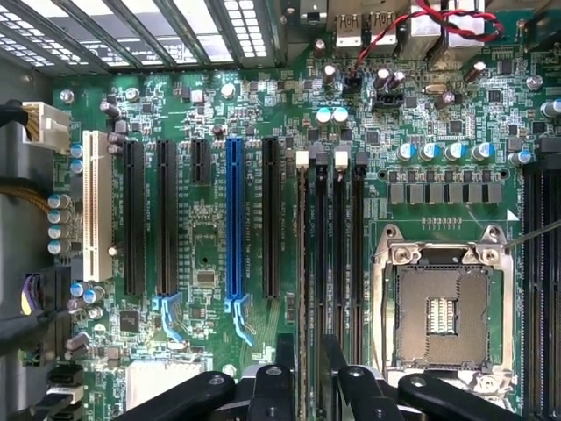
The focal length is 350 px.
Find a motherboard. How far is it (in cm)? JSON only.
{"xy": [240, 208], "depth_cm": 19.8}
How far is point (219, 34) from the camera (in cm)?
16.8
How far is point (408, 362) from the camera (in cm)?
19.4
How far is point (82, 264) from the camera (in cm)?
20.7
